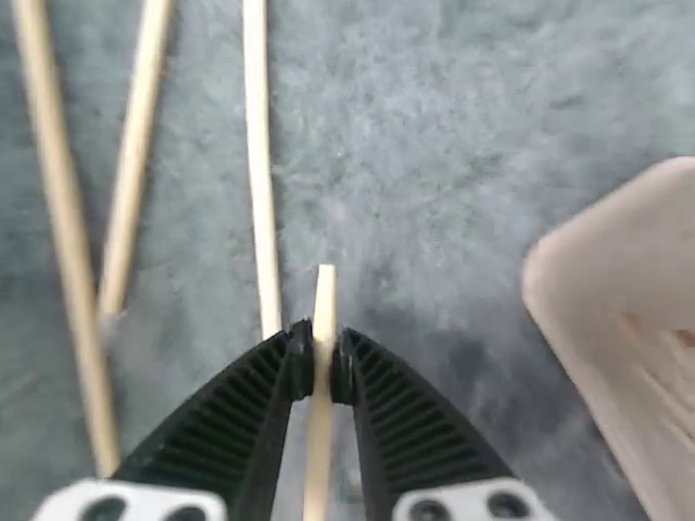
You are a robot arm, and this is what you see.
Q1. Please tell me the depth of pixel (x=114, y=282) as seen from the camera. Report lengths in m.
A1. roughly 0.145 meters

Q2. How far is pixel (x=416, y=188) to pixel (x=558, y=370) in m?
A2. roughly 0.076 meters

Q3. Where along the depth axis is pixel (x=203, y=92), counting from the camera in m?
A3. roughly 0.143 meters

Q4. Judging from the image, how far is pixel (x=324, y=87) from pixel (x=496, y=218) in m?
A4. roughly 0.067 meters

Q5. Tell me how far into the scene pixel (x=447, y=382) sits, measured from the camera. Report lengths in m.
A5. roughly 0.158 meters

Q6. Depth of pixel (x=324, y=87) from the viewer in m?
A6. roughly 0.146 meters

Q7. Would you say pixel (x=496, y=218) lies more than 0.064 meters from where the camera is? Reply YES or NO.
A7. YES

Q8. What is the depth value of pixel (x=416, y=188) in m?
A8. roughly 0.151 meters

